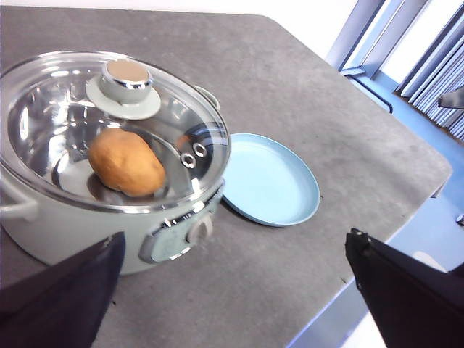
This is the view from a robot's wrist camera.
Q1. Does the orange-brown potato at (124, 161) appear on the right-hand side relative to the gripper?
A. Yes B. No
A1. B.

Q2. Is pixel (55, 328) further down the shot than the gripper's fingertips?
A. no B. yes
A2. B.

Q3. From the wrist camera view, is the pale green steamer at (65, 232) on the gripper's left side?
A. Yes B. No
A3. A.

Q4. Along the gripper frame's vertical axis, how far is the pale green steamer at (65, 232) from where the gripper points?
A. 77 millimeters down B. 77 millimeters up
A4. A.

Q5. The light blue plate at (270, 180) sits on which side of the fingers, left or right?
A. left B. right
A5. B.

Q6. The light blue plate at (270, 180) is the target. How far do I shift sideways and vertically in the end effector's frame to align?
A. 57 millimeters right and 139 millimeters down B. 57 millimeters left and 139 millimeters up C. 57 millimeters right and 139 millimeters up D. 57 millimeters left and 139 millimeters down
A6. A.

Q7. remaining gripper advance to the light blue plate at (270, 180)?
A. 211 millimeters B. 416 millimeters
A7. B.

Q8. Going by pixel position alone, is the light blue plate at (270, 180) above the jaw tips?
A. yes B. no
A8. A.

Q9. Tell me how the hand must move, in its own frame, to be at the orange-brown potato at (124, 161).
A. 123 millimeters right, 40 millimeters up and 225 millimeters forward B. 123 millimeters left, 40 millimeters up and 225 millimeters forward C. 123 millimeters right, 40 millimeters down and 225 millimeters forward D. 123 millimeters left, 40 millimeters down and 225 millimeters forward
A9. D.

